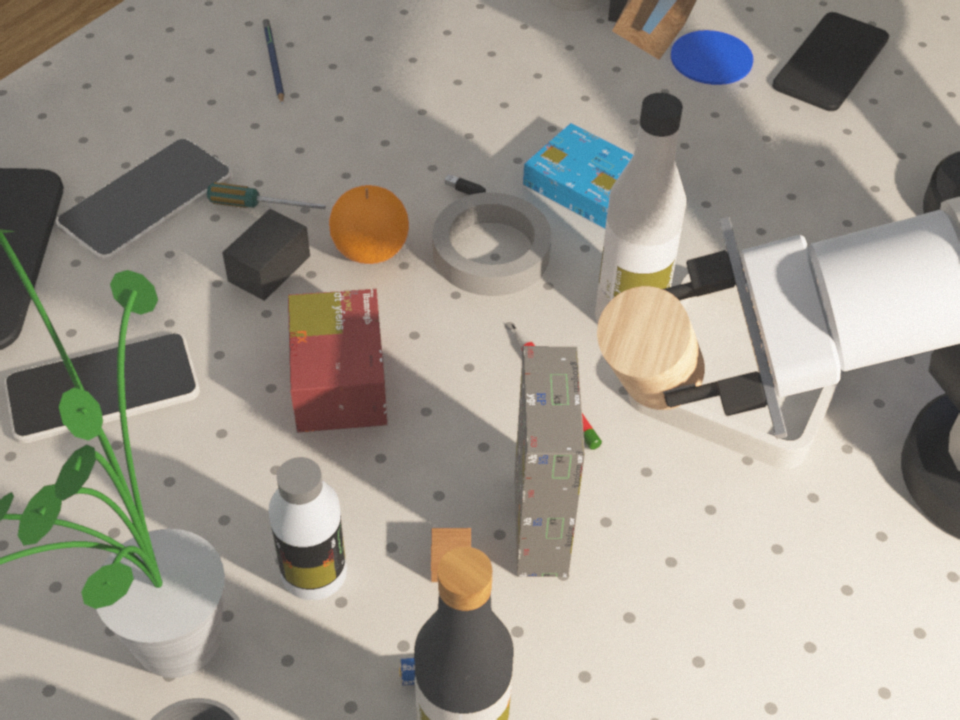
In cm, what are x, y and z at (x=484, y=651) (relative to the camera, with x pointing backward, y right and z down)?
(-76.0, 0.3, 16.7)

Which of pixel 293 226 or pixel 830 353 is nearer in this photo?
pixel 830 353

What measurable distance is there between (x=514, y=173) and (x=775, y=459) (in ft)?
1.281

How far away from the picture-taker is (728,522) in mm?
1016

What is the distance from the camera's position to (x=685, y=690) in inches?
36.50

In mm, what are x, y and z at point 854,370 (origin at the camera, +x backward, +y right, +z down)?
(-1113, 314, 9)

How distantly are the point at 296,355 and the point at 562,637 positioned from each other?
11.84 inches

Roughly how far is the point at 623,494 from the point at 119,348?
436mm

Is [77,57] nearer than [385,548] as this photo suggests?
No

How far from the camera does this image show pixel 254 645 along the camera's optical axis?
37.15 inches

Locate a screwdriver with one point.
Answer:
(247, 197)

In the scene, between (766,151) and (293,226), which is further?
(766,151)

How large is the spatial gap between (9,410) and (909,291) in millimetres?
716

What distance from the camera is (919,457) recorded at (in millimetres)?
1015

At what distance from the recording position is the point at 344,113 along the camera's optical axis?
131.1 cm

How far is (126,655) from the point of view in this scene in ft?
3.074

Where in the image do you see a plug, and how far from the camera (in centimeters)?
[464, 185], 123.3 centimeters

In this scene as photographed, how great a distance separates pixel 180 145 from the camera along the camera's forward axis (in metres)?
1.265

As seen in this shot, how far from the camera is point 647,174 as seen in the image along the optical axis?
1003mm
